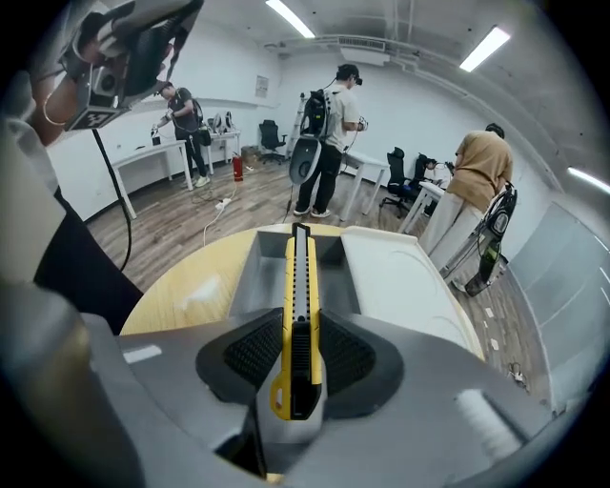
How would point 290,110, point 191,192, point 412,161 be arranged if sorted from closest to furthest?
point 191,192 < point 412,161 < point 290,110

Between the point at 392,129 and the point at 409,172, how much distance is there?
3.137 feet

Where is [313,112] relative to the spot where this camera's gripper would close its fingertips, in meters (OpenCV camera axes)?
(0.088, -1.109, 0.862)

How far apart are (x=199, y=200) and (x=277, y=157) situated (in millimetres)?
2687

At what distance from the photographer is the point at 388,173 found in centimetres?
273.7

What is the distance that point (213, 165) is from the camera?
2.72 metres

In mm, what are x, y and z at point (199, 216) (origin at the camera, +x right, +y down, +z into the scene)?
(-1153, -255, 1392)

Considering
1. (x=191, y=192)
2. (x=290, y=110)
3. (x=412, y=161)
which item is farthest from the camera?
(x=290, y=110)

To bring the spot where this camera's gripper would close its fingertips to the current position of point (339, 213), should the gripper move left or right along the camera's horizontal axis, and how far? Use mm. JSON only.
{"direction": "right", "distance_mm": 461}

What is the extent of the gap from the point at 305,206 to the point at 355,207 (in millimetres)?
825

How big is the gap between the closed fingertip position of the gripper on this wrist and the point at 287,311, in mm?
7

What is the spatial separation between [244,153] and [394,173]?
3086 millimetres

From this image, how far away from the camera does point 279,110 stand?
3.04 meters

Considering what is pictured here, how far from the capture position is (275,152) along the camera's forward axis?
362.3 centimetres

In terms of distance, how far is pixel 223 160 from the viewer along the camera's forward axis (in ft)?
9.51

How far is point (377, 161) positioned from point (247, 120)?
10.442 feet

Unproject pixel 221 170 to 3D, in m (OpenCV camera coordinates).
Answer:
(-1.684, -1.435, 2.569)

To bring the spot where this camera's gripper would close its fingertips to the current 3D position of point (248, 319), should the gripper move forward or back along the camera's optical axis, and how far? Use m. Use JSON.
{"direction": "back", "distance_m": 0.025}

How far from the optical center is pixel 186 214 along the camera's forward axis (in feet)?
4.53

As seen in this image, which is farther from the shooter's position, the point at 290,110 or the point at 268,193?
the point at 290,110

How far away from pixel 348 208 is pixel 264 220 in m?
0.92

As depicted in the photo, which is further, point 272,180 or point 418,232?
point 272,180

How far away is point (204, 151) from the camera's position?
2.27 m

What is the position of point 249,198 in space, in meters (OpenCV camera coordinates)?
(-0.711, -0.539, 1.789)

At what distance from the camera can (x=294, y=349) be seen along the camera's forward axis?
3.56 inches

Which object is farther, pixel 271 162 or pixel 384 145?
pixel 271 162

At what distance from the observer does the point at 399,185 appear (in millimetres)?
1889
